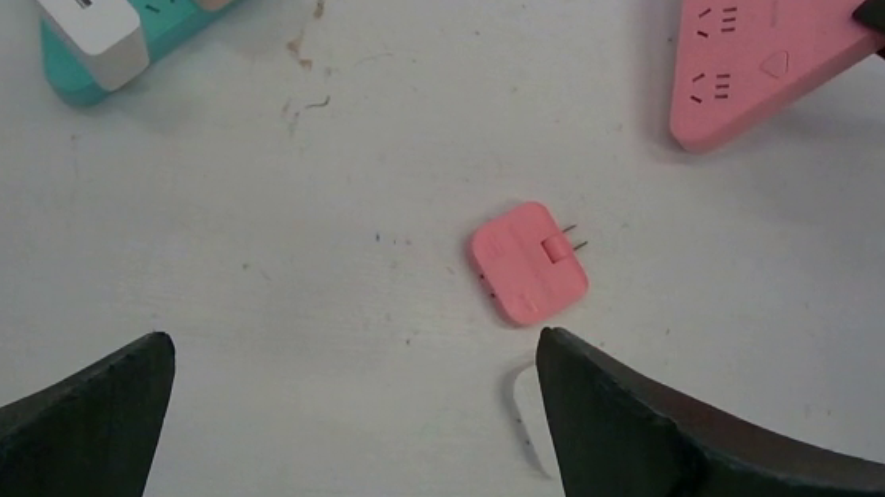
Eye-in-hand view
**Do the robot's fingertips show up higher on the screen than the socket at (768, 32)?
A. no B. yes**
A

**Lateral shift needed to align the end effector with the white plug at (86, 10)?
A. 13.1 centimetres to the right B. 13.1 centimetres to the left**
B

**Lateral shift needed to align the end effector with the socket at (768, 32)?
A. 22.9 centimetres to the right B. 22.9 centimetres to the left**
A

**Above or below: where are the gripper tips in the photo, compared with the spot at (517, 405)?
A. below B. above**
B

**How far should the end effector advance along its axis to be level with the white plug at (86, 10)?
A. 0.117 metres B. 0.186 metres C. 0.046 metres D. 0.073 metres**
B

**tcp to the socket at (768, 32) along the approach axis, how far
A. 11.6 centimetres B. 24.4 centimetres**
B

